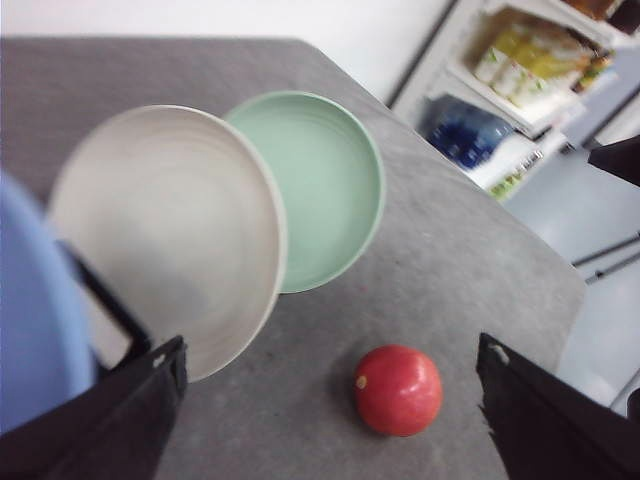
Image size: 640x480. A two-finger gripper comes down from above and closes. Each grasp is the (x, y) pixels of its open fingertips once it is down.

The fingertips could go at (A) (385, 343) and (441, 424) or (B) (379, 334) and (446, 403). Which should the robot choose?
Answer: A

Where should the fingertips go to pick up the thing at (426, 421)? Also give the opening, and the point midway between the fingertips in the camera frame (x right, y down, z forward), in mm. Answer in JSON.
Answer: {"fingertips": [[364, 350], [428, 431]], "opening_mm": 90, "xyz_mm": [58, 140, 423]}

